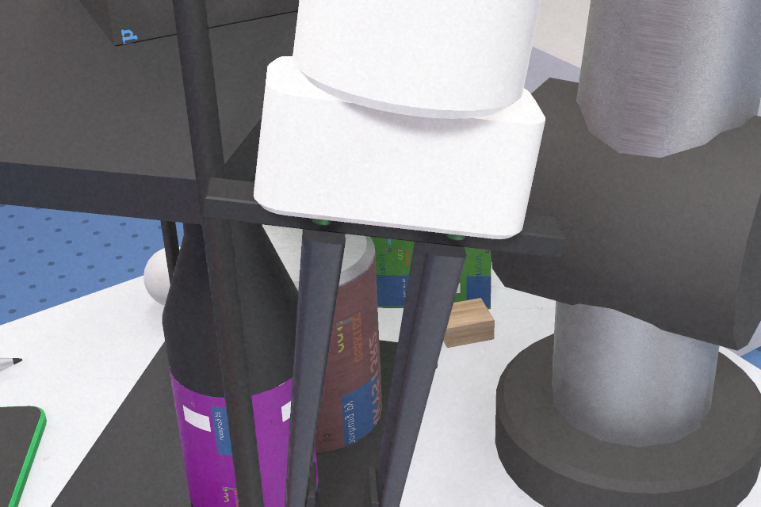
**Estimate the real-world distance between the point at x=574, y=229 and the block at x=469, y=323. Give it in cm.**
Around 20 centimetres.

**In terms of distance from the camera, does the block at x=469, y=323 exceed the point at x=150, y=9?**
Yes.

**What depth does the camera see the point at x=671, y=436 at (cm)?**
Around 60 centimetres.

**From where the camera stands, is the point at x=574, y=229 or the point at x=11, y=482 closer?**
The point at x=574, y=229.

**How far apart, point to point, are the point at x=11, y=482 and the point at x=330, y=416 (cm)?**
Around 18 centimetres.

